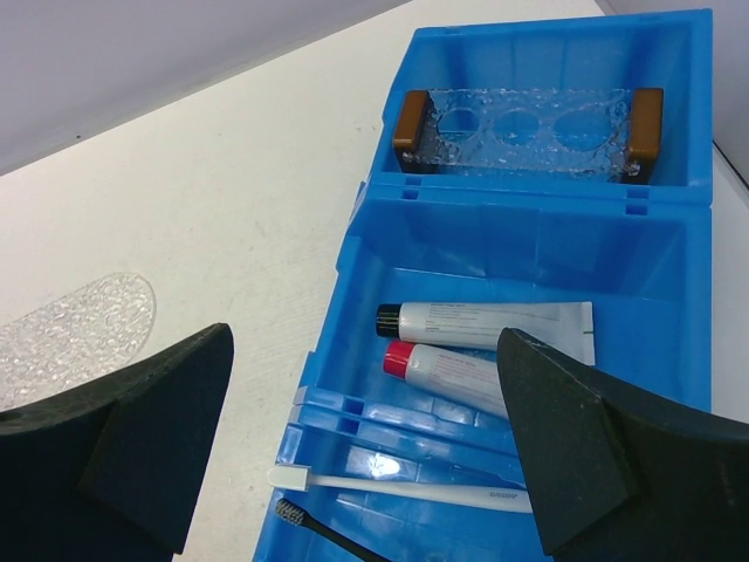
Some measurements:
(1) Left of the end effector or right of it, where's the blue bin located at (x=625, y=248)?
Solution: Hmm, right.
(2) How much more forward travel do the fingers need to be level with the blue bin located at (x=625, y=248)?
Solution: 4.7 inches more.
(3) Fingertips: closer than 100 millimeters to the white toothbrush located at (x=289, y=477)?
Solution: no
